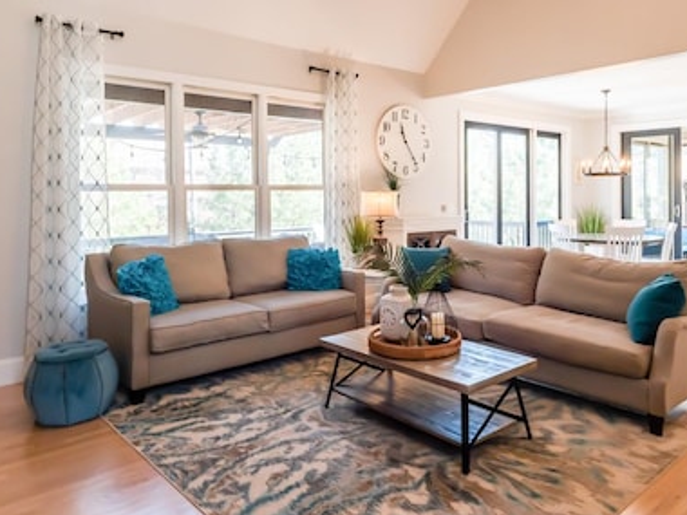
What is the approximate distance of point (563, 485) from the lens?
2.40 metres

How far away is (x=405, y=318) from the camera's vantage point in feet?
9.72

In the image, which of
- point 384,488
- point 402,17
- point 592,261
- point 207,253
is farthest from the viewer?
point 402,17

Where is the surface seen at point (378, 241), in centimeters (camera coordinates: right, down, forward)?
(40, -19, 567)

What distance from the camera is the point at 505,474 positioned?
99.1 inches

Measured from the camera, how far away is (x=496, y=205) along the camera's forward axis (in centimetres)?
735

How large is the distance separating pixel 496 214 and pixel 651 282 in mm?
4310

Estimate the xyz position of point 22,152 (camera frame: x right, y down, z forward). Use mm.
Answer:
(-2307, -782, 4003)

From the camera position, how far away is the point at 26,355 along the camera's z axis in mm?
4125

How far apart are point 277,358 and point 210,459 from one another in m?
1.56

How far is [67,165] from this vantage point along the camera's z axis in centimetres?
406

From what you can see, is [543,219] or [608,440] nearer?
[608,440]

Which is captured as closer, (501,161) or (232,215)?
(232,215)

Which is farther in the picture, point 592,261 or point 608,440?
point 592,261

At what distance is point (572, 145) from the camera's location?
26.9ft

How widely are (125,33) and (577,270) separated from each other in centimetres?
402

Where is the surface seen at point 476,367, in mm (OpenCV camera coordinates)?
(691, 557, 2683)

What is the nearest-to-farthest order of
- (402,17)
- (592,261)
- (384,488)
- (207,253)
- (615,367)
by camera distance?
(384,488)
(615,367)
(592,261)
(207,253)
(402,17)

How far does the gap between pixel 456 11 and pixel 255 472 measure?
16.8ft

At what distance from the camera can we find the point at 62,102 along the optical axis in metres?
4.01

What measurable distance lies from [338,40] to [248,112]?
124 cm

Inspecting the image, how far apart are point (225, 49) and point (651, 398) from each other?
439 cm

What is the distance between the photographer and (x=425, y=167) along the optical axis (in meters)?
6.39
